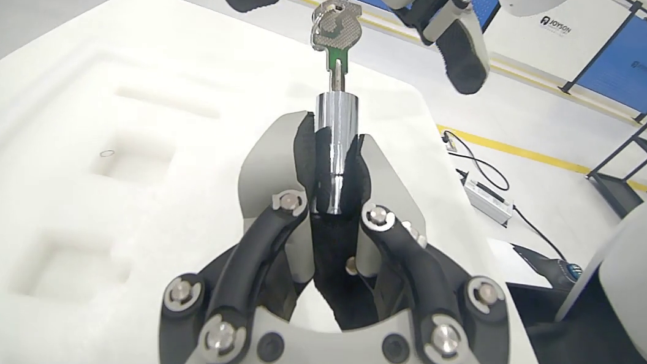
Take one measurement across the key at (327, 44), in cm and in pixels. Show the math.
True size ~ 2.0 cm
Endpoints: (312, 44), (354, 44)
Size in pixels = 354 - 312 = 42 px
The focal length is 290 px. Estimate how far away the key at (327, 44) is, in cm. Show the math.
Distance from the camera = focal length * true size / size in pixels = 290 * 2.0 / 42 = 13.8 cm
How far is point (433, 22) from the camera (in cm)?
16.2
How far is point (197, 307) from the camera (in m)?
0.065
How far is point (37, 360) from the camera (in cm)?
12.5
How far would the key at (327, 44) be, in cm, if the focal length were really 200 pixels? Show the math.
Distance from the camera = focal length * true size / size in pixels = 200 * 2.0 / 42 = 9.5 cm
